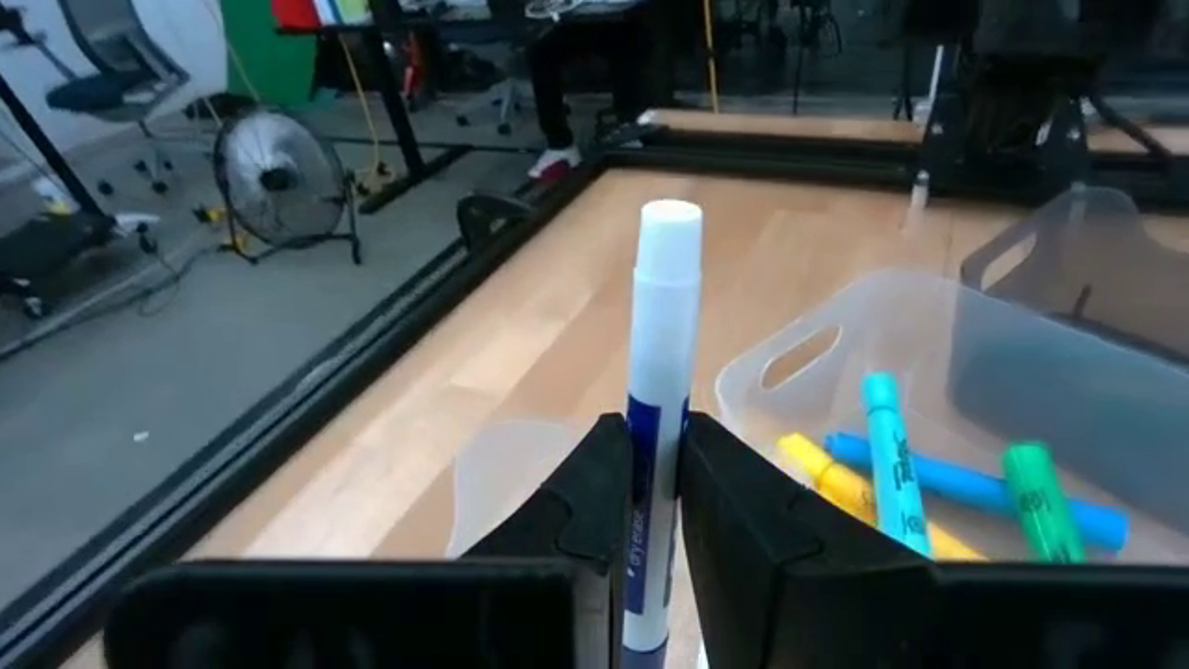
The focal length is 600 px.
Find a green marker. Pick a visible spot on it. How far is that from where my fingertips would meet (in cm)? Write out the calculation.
Where the fingertips would meet: at (655, 445), depth ≈ 11.0 cm
Green marker: at (1030, 472), depth ≈ 25.2 cm
Ahead = object depth − fingertip depth = 25.2 − 11.0 = 14.2 cm
Right of the fingertips ≈ 17.2 cm
Down from the fingertips ≈ 3.7 cm
Total distance = √(ahead² + right² + down²) = √(14.2² + 17.2² + 3.7²) = 22.6 cm
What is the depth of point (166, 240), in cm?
329.5
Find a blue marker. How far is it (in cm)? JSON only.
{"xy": [898, 493], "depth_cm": 25.4}
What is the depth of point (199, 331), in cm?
246.6
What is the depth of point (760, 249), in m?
0.500
